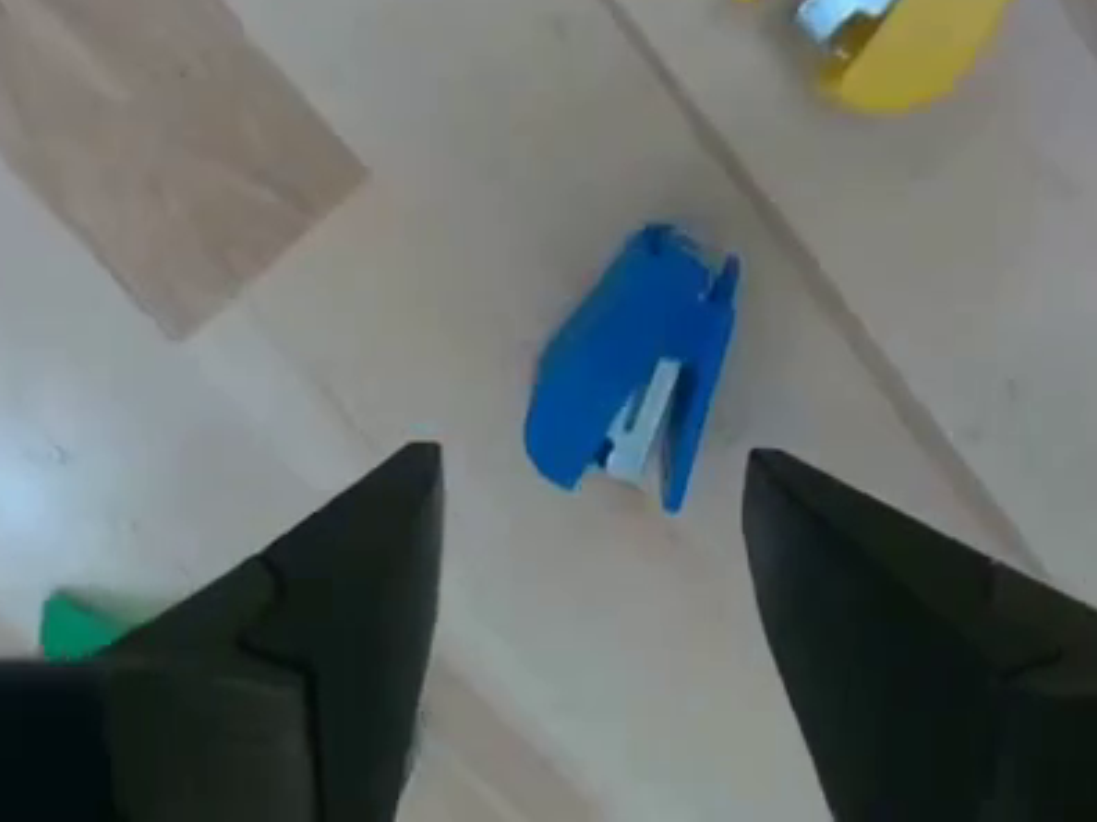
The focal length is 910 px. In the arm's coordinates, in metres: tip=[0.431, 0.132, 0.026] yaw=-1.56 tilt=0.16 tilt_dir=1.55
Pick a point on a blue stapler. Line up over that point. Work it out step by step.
Blue stapler: pixel (635, 352)
Spot straight below the gripper: (611, 408)
Offset right in the image ~ 0.003 m
Offset up in the image ~ 0.008 m
Image right, in the arm's axes = (cos(yaw), sin(yaw)) = (cos(-1.56), sin(-1.56)) = (0.011, -1.000)
Image up, in the arm's axes = (-sin(yaw), cos(yaw)) = (1.000, 0.011)
Move = offset right * image right + offset up * image up = 0.003 * (0.011, -1.000) + 0.008 * (1.000, 0.011) = (0.008, -0.003) m
Target = tip + move = (0.431, 0.132) + (0.008, -0.003) = (0.439, 0.129) m
Length of the move = sqrt(0.008**2 + (-0.003)**2) = 0.009 m
Lined up to begin with (within 0.02 m)? 0.009 < 0.02, so yes
